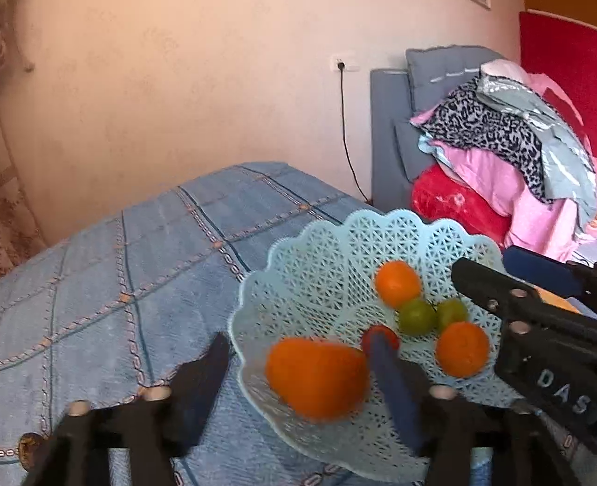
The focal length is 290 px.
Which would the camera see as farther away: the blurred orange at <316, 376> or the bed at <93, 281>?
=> bed
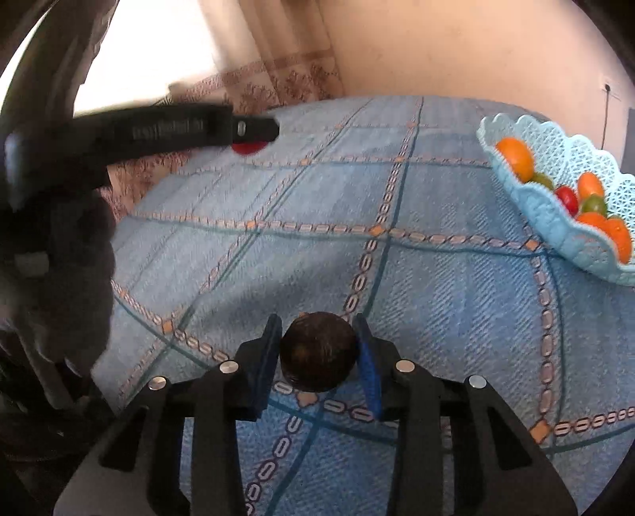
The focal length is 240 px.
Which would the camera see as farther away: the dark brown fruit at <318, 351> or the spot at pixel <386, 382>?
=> dark brown fruit at <318, 351>
